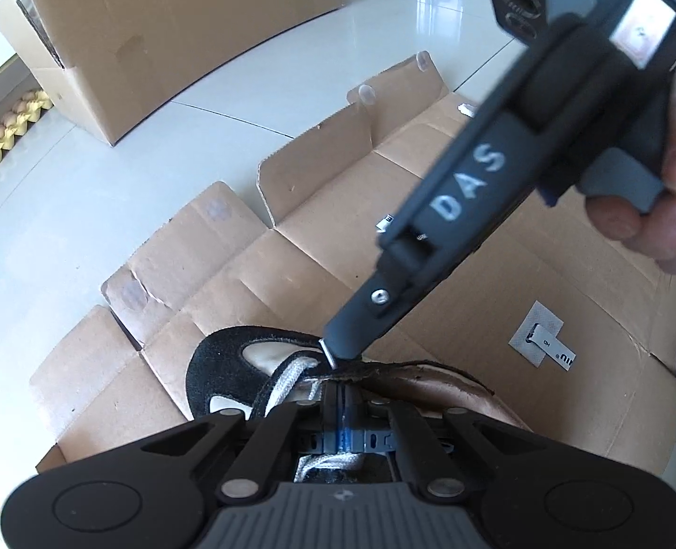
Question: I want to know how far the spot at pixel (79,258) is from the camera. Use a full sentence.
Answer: From the viewpoint of this photo, the spot at pixel (79,258) is 31.5 centimetres away.

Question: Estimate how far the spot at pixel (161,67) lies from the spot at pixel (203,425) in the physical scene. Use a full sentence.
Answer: The vector from the spot at pixel (203,425) to the spot at pixel (161,67) has a length of 52.2 centimetres.

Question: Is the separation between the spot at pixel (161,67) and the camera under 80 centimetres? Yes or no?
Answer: Yes.

